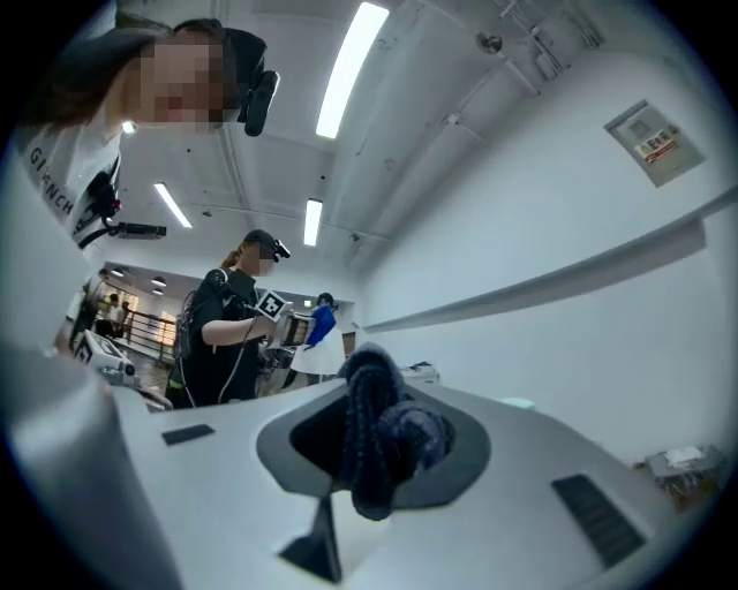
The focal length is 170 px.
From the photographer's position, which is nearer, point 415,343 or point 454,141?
point 454,141

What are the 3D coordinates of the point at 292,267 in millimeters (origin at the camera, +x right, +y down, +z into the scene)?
(-2069, -629, 4120)

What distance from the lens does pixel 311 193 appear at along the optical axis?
2.75 m

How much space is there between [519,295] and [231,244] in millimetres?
5248

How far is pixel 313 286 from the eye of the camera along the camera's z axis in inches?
166.42

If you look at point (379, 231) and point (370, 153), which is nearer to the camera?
point (370, 153)

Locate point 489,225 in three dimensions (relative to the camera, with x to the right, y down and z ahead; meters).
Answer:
(1.042, -0.613, 1.350)

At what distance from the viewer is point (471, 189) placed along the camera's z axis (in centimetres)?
155.7

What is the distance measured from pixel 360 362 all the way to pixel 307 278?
4.46m

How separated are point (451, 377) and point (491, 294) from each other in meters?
0.98

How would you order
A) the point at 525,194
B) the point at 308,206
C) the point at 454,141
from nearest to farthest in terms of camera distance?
the point at 525,194, the point at 454,141, the point at 308,206

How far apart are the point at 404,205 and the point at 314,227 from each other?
1.56 meters

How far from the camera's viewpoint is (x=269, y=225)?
135.62 inches

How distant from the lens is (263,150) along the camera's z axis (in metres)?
1.87

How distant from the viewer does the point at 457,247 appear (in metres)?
1.72

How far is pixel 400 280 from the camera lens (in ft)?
9.19

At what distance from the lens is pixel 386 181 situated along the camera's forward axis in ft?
7.92
